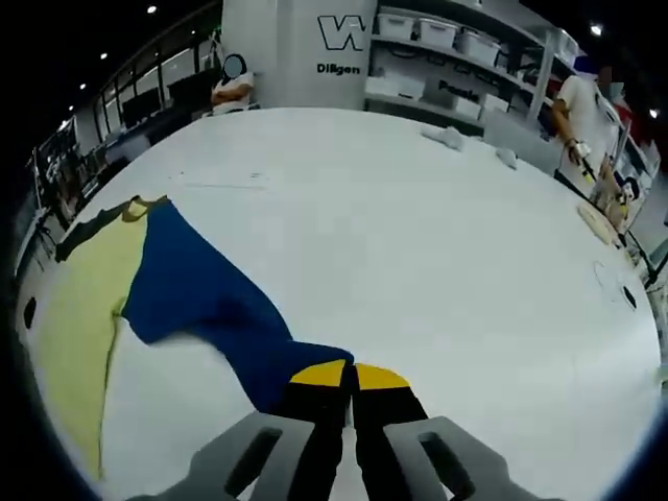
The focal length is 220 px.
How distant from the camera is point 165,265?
0.188 m

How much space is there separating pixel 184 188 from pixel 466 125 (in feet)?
7.784

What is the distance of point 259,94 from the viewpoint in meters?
1.605

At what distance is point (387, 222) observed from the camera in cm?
26.3

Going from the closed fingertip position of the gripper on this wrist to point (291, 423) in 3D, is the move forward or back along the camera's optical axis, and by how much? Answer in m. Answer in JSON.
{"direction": "back", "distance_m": 0.072}

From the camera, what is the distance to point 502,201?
34.2cm

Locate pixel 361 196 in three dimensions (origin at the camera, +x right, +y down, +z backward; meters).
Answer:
(0.022, -0.089, -0.295)

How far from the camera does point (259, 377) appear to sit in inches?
5.14

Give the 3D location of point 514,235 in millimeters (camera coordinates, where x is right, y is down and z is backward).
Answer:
(270, -42, -277)

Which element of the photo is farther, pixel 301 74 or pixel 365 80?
pixel 301 74

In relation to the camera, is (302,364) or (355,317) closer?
(302,364)

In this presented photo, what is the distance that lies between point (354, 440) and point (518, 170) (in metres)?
0.807

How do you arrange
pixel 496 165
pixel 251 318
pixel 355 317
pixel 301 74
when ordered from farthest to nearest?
pixel 301 74 > pixel 496 165 > pixel 355 317 > pixel 251 318

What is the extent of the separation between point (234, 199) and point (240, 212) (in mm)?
36

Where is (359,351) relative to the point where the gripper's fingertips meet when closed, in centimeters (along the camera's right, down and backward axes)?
(-0.1, 1.5, -3.4)

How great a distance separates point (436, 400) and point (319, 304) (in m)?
0.127

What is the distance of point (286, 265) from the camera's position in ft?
0.690

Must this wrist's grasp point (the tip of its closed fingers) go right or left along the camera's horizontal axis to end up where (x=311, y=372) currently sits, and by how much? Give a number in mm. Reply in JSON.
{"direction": "left", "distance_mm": 27}

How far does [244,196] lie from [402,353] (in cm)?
28.1

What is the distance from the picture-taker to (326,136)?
458 mm

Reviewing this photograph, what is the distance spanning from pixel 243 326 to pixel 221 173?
1.015 ft

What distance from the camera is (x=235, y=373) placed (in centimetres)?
13.7

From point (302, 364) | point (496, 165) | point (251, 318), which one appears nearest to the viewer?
point (302, 364)

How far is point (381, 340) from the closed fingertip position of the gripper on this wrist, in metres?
0.045

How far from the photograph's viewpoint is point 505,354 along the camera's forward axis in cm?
15.7

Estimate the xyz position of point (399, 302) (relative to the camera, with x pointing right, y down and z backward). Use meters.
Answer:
(0.048, 0.037, -0.193)

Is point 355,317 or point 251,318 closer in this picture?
point 251,318
